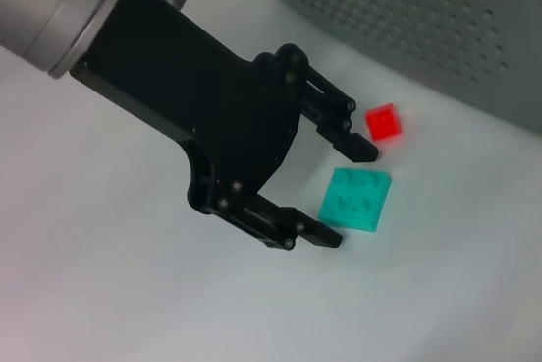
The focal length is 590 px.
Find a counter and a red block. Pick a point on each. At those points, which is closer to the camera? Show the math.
Counter: at (471, 318), depth ≈ 26.5 cm
Red block: at (383, 121), depth ≈ 32.6 cm
Comparison: 26.5 < 32.6
Answer: counter
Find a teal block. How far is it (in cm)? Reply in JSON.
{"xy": [354, 197], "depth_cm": 31.1}
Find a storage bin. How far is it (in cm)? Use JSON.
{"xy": [471, 23], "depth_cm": 24.2}
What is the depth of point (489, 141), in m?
0.303
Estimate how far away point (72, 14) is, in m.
0.199
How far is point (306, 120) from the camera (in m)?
0.364
